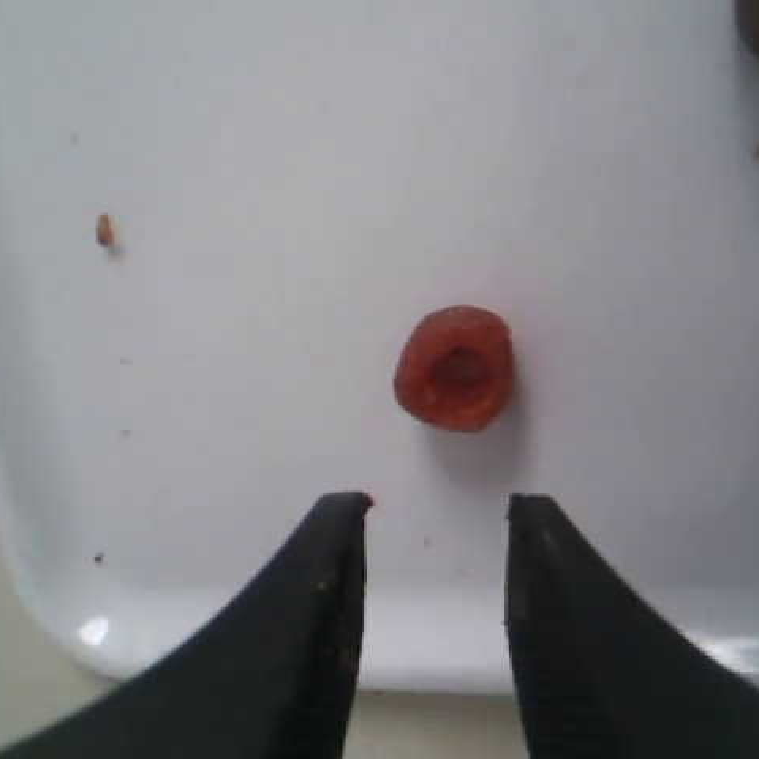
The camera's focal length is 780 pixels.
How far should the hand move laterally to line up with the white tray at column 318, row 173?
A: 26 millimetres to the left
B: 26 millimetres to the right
A
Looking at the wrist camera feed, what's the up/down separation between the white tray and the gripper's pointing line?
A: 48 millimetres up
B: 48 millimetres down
A
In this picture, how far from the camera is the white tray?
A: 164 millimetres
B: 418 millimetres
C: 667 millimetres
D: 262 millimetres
A
